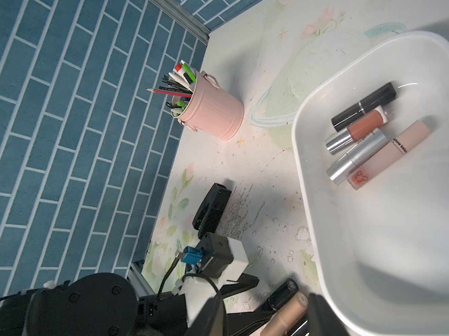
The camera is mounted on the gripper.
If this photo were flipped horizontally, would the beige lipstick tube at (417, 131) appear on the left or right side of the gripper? left
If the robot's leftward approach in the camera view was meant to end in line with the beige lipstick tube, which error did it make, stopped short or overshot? overshot
